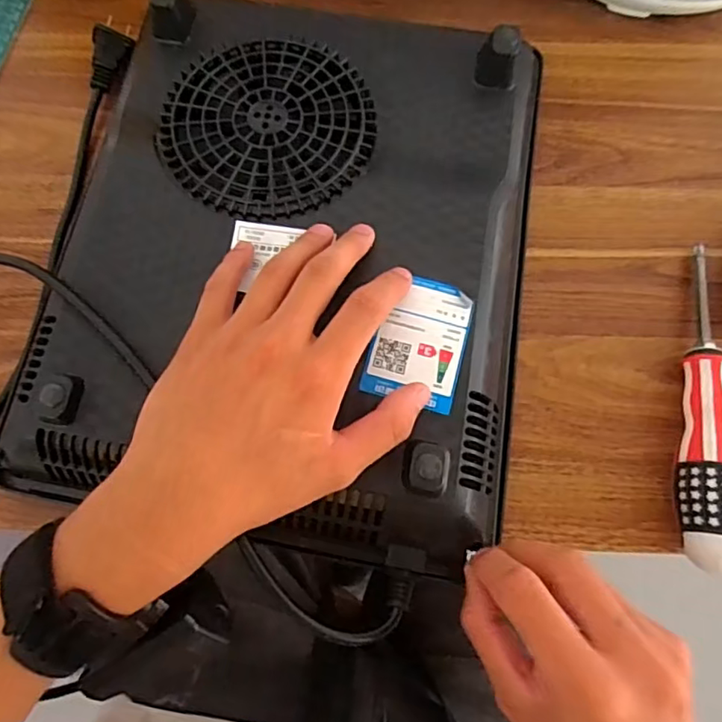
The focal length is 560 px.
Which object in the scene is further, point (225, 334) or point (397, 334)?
point (397, 334)

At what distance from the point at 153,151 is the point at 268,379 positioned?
0.553 feet

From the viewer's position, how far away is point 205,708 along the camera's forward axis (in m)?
0.408

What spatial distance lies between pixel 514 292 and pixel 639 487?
127mm

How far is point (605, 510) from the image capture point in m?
0.319

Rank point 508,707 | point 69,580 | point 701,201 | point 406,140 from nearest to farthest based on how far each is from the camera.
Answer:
point 69,580 < point 508,707 < point 406,140 < point 701,201

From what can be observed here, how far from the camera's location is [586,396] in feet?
1.108

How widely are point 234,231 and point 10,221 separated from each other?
168mm

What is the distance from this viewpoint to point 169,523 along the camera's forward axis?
219 millimetres

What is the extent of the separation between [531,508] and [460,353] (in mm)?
100

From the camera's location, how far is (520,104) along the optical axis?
0.347 m

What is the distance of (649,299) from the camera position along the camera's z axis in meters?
0.356

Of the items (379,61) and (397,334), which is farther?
(379,61)

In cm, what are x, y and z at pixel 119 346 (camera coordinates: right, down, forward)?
(-12.1, -0.7, 27.4)

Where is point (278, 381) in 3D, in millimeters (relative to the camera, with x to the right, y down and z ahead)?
(-35, 8, 234)

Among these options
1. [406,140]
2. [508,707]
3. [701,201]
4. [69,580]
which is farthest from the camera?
[701,201]

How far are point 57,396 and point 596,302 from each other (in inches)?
12.09

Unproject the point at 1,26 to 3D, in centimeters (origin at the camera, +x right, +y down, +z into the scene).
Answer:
(-26.3, -24.5, 38.6)

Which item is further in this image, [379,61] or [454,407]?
[379,61]

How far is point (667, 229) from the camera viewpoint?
368 millimetres

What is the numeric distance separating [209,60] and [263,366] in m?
0.211

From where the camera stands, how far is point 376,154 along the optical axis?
322 mm

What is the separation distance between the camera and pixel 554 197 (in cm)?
37.0
